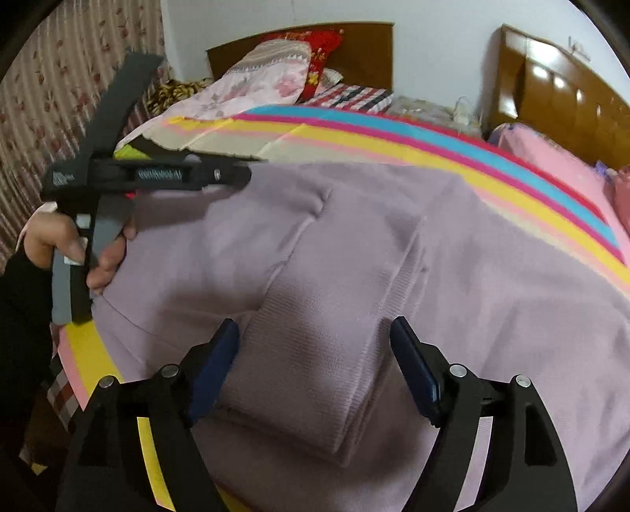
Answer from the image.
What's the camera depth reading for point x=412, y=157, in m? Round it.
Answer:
0.27 meters
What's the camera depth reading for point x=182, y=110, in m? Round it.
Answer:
1.00 meters
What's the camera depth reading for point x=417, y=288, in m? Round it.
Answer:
0.14 meters
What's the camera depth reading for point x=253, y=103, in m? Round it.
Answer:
0.83 meters
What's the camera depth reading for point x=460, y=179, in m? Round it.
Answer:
0.19 meters
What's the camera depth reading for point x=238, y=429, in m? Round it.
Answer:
0.10 meters
